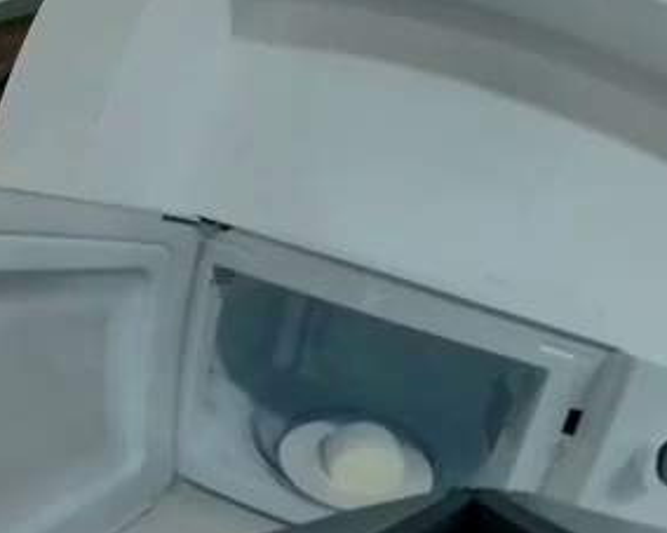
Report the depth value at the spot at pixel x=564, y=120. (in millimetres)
471mm.

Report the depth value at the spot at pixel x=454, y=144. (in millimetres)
530mm.

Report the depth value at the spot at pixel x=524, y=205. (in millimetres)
488mm.

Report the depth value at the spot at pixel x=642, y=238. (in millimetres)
417mm.

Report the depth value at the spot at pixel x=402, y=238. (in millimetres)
549mm.

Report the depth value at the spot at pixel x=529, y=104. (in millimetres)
492mm.

